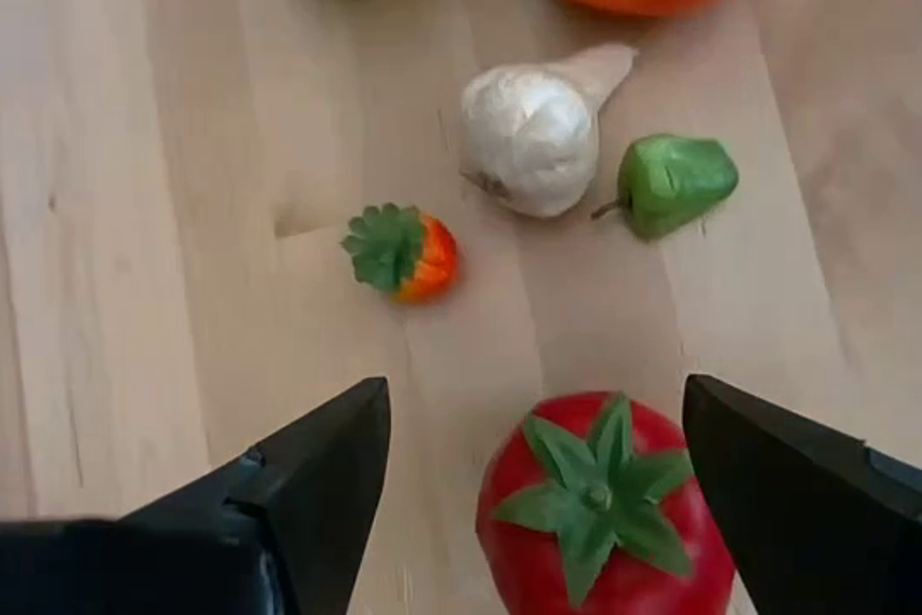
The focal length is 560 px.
The width of the small green pepper is 3 cm.
Taking depth into account, the small red-orange berry near (403,250) and the big red tomato near (605,503) are 10 cm apart.
Between the small green pepper and the big red tomato, the one more in the foreground is the big red tomato.
The white garlic near (528,127) and the small green pepper near (673,178) are 5 cm apart.
